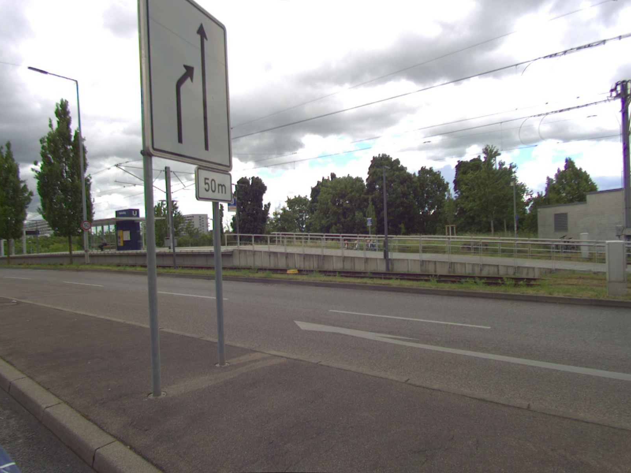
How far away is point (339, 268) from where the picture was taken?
1976cm

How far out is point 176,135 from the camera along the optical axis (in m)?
3.55

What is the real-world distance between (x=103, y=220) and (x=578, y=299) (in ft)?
109

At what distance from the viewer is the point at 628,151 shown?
20073mm

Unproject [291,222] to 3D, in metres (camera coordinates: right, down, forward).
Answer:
(-2.72, -1.52, 43.84)

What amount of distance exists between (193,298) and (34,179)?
20434 mm

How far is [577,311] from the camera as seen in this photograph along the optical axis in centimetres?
776

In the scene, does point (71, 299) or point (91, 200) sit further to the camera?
point (91, 200)

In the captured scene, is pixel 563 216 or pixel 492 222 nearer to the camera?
pixel 563 216

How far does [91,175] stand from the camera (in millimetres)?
26263

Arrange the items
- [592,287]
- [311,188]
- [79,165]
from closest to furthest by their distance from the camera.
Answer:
[592,287]
[79,165]
[311,188]

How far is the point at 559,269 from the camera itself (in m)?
14.8

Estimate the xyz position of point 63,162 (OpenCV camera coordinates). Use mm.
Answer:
(-16985, -4837, 25396)

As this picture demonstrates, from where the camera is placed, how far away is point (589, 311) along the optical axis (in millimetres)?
7769

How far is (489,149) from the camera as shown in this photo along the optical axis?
31.7 meters

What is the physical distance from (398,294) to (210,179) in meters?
7.50

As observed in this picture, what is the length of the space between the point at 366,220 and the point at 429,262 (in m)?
22.3

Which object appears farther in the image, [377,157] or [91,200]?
[377,157]

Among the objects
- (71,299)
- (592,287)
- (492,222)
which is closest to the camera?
(71,299)

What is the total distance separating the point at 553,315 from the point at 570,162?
140 feet

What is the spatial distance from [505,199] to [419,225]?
16.0 m

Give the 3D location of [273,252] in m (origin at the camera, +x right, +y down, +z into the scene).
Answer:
(-2.38, 0.89, 21.99)

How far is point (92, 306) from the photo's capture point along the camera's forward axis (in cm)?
911
